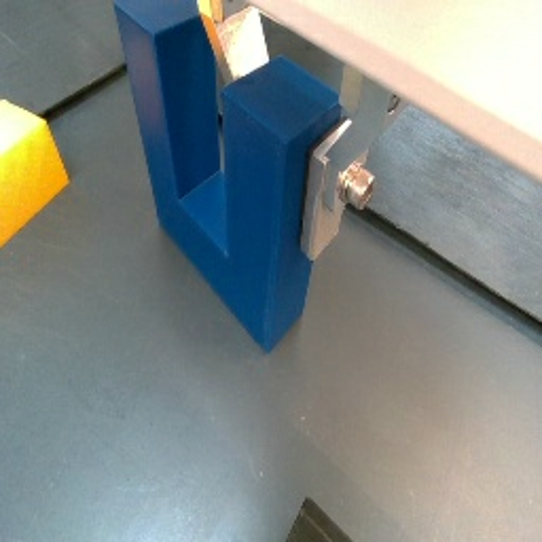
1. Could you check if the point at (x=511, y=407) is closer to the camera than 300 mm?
Yes.
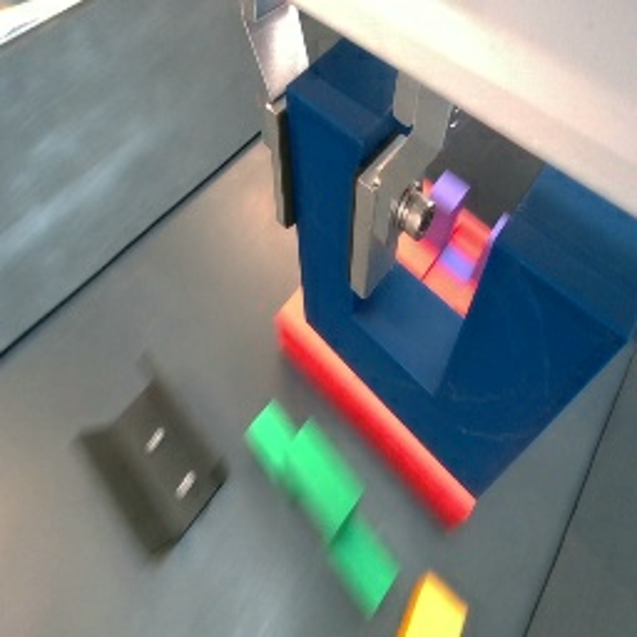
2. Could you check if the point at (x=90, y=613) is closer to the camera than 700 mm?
Yes.
